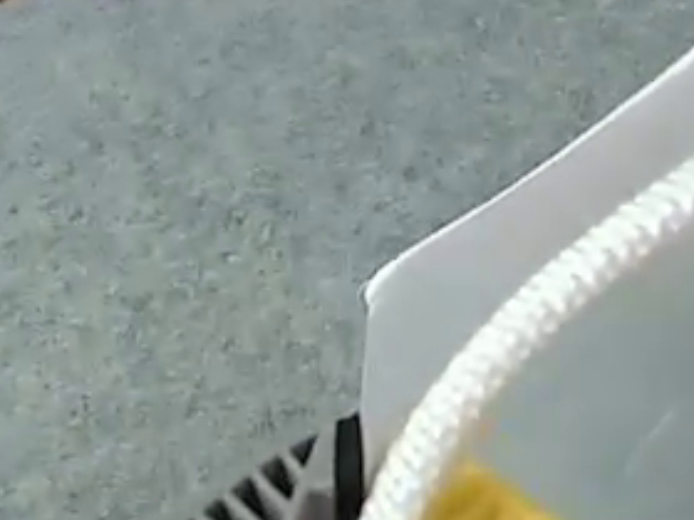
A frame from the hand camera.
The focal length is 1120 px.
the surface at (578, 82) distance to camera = 40 cm.
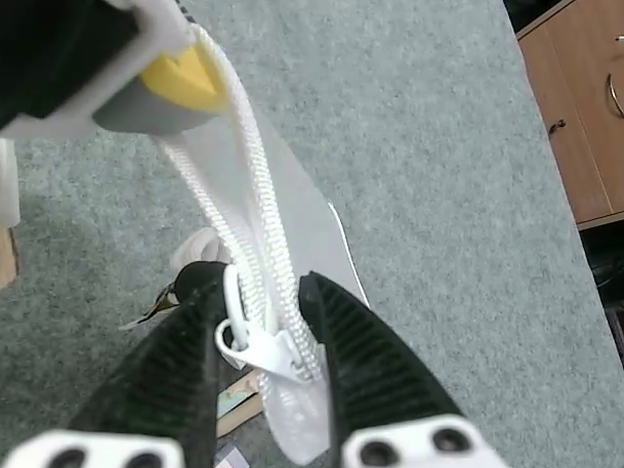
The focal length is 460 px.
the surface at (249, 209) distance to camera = 14 cm.
